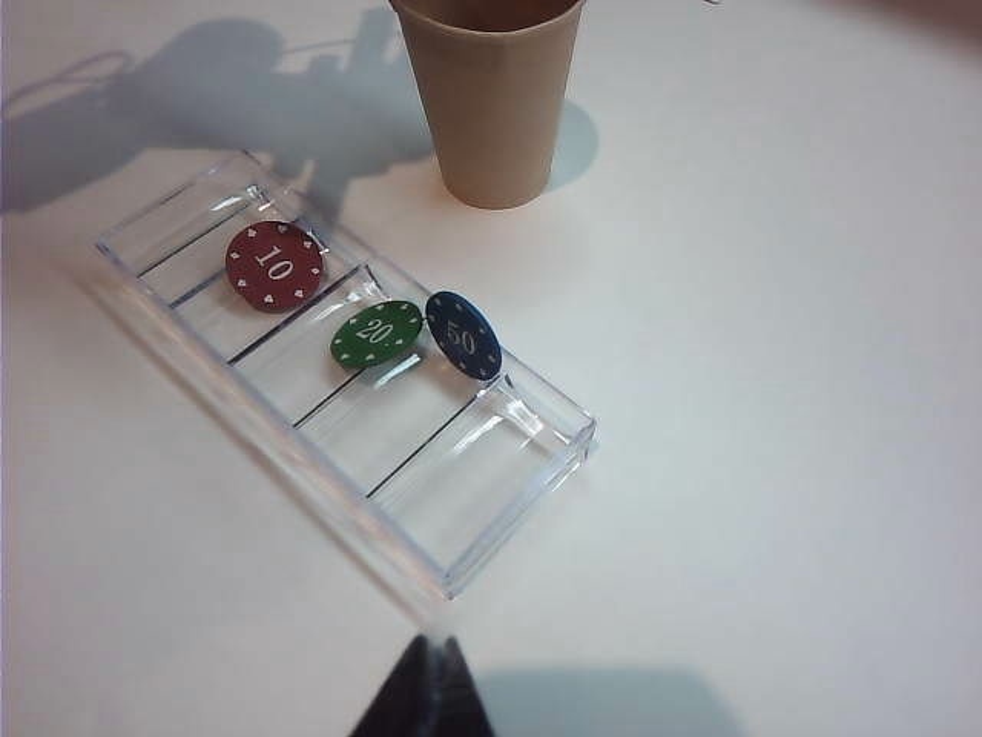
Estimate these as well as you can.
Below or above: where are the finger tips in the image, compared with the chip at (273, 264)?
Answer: The finger tips appear below the chip at (273, 264) in the image.
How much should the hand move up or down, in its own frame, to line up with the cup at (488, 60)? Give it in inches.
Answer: Shift 1.7 in up.
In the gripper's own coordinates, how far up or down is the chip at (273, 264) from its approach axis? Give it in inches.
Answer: You'd move 1.4 in down.
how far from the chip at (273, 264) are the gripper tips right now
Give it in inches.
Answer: About 9.1 in straight-line.
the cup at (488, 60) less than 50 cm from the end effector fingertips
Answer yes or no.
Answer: Yes
